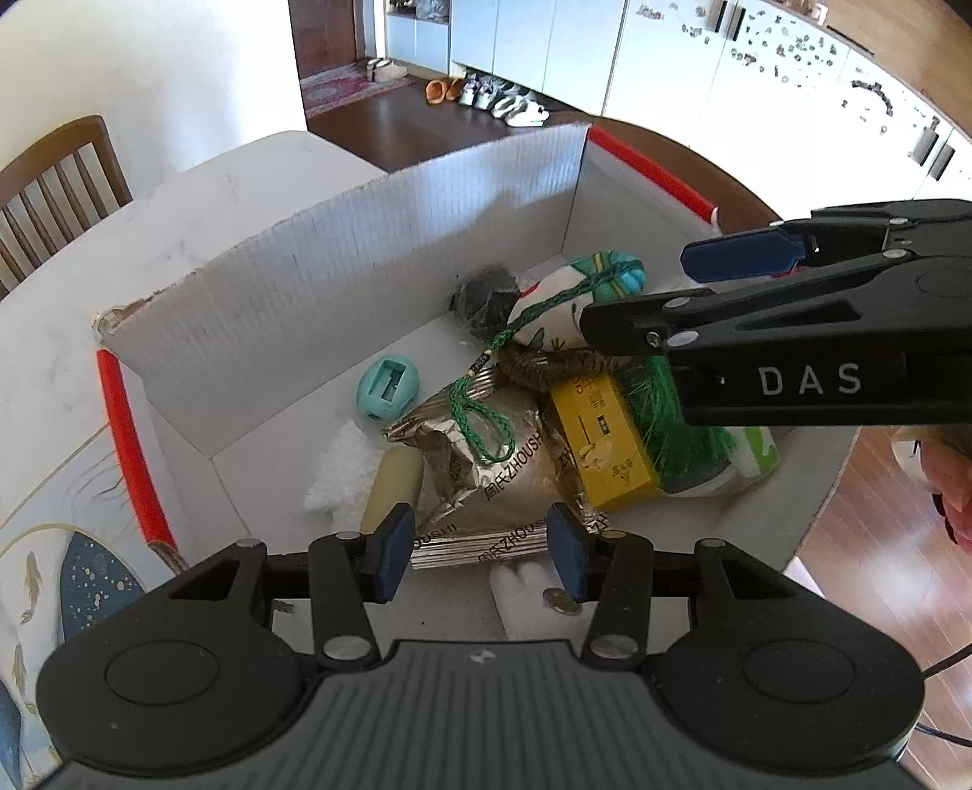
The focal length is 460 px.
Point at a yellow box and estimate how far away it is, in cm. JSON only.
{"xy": [619, 476], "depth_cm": 19.9}
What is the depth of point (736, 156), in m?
1.293
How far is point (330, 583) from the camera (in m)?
0.079
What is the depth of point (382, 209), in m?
0.195
